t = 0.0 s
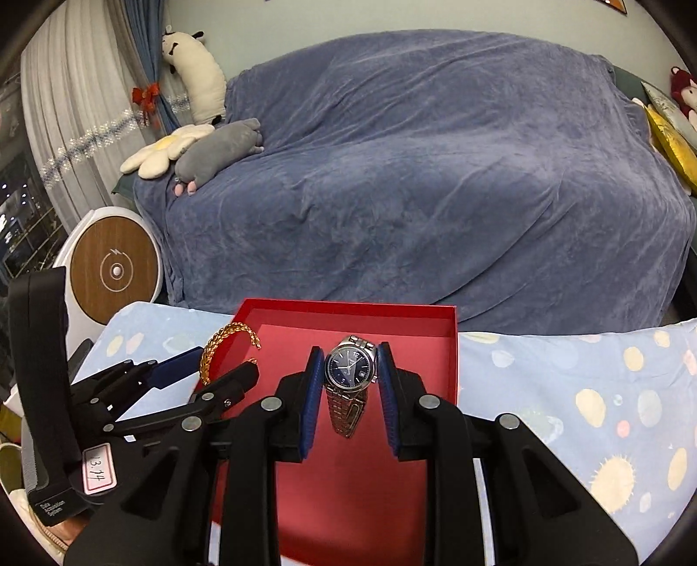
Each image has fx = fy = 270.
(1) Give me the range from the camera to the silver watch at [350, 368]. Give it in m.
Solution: 0.118 meters.
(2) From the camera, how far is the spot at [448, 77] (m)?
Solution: 0.731 meters.
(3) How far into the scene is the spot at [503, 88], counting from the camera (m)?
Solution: 0.676 meters.
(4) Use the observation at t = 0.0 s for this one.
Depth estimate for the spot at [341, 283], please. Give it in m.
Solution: 0.818 meters.
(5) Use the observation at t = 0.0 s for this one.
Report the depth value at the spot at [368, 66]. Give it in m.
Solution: 0.809 meters.
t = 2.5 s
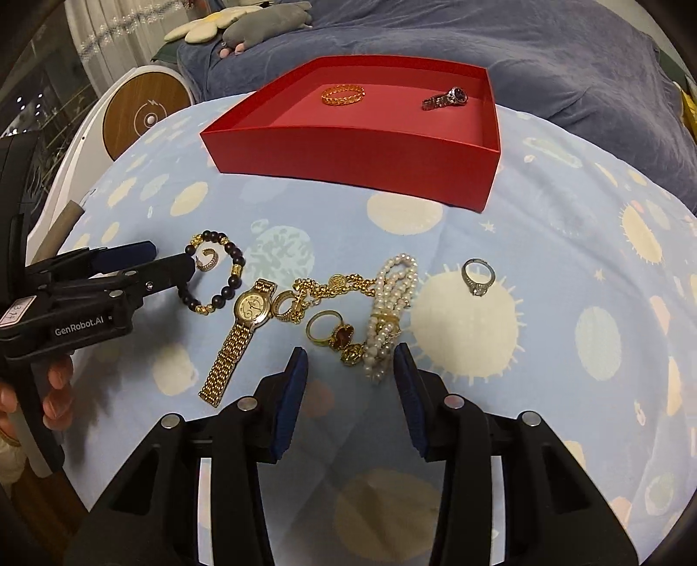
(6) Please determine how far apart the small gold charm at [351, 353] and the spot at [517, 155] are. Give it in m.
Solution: 0.221 meters.
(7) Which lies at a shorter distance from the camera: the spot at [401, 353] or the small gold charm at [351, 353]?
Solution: The spot at [401, 353].
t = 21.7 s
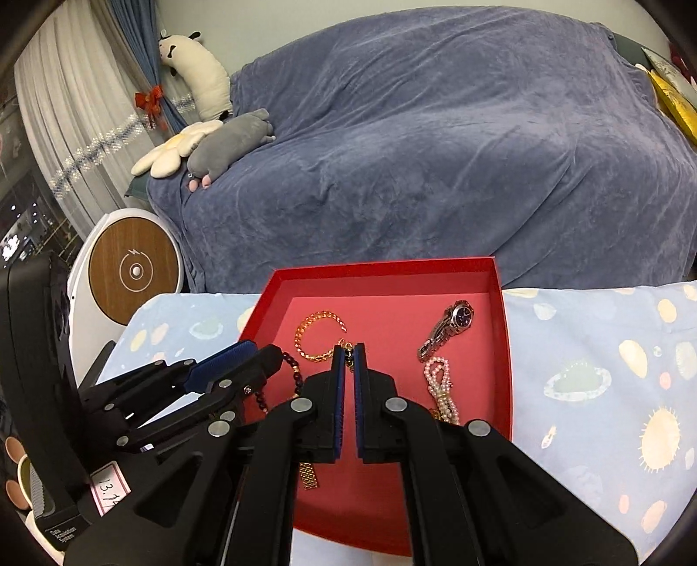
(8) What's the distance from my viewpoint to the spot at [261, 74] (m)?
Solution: 1.034 meters.
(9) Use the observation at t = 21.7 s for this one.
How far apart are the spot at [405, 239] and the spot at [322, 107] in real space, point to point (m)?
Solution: 0.692 meters.
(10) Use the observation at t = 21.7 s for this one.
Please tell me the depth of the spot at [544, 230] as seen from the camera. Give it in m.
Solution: 0.544 meters.
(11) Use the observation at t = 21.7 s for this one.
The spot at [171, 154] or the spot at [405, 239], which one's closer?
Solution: The spot at [405, 239].
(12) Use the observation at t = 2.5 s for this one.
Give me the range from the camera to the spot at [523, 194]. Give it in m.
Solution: 0.168 meters.
